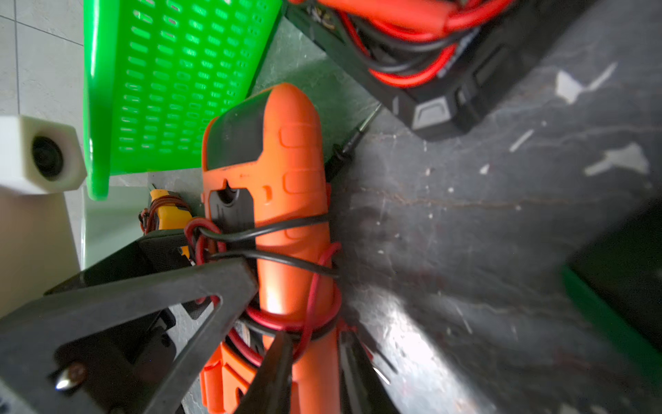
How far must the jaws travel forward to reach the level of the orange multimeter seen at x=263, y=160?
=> 2.8 cm more.
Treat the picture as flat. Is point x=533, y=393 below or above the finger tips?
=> In the picture, point x=533, y=393 is below the finger tips.
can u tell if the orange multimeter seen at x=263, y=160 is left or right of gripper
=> It's left for the orange multimeter seen at x=263, y=160.
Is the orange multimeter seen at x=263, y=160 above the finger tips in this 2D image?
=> Yes.
